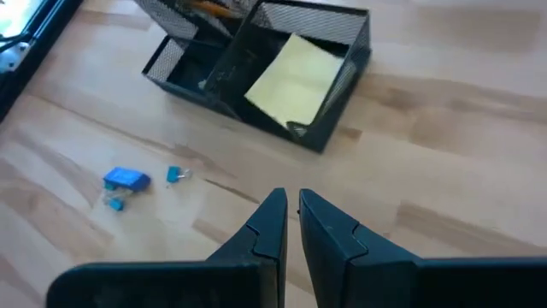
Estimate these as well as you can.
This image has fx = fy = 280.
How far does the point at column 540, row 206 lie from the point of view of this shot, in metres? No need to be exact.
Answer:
Roughly 0.17 metres.
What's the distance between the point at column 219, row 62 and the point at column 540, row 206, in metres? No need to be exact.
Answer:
Close to 0.26 metres.
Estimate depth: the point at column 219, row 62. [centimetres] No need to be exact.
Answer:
Somewhere near 25 centimetres.
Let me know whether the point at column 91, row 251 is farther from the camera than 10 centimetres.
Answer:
Yes.
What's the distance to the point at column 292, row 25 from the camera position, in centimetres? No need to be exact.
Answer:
It's 26 centimetres away.
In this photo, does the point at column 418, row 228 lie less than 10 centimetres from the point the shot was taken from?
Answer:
No.
